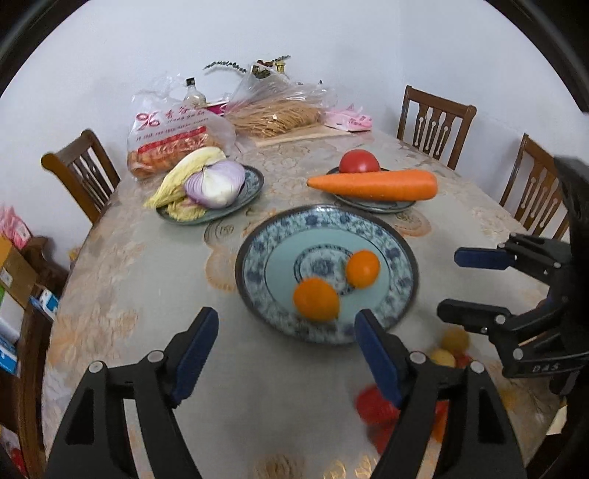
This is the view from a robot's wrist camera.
Question: If a detector's box slid from the carrot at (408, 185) onto the orange at (316, 300) by mistake, did it slide left or right?
Answer: left

Question: Suppose one were moved onto the camera's line of sight to the other, both keeping their distances. Which of the orange at (316, 300) or the carrot would do the blocking?
Answer: the orange

Question: In a depth map from this camera where larger values mean farther, would the carrot have a larger value than the orange at (316, 300)?
Answer: yes

Question: The left gripper takes the big blue-patterned plate at (303, 241) and the right gripper takes the orange at (316, 300), both held across their width. Which gripper is closed further, right arm or left arm?
Answer: right arm

Question: If a push sent the carrot sliding away from the orange at (316, 300), which direction would it head from the camera's viewpoint, left or right?
Answer: right

